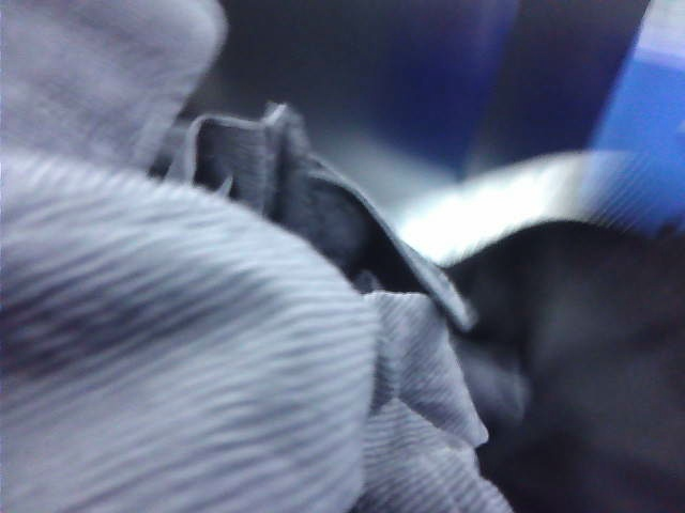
Query: Please give distance of the surface at (658, 58) from the surface at (536, 55). (in metres)
Result: 0.330
Query: Is distance camera to the surface at (277, 49) smaller than 0.53 metres? Return a boolean.
Result: True
Query: The surface at (568, 39) and the surface at (658, 58): which is further from the camera?
Result: surface at (658, 58)
